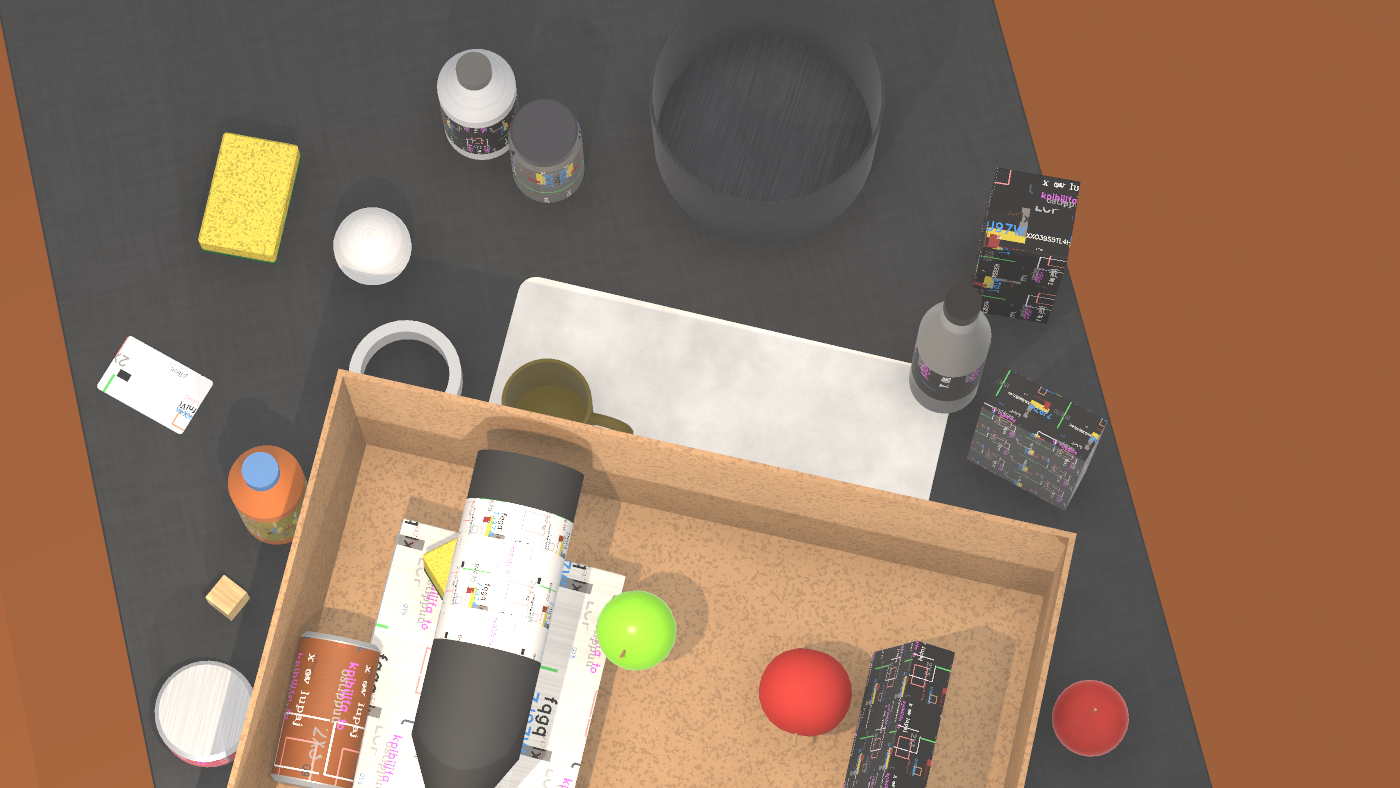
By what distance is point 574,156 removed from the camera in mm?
3098

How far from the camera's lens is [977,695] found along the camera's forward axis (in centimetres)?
306.1

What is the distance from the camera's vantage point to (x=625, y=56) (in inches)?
126.58

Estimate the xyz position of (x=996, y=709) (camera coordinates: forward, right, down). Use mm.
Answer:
(3058, 248, 264)

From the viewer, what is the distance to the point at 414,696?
9.800ft

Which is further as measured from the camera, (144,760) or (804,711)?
(144,760)

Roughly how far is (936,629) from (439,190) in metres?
0.58

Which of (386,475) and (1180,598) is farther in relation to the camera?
(1180,598)

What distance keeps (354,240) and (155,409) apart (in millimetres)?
226

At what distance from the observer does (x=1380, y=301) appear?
4.01 metres

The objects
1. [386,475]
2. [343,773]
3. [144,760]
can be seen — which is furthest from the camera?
[144,760]

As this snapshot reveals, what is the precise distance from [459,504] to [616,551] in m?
0.14

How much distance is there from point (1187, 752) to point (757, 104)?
67.5 centimetres

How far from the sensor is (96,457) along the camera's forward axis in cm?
311.7

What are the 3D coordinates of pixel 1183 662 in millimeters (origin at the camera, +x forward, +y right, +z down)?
(3902, 517, 287)

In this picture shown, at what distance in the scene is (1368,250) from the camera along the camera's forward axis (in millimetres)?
4025

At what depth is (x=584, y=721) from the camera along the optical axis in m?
3.00

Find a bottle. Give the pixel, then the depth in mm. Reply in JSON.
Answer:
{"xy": [477, 103], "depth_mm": 3085}
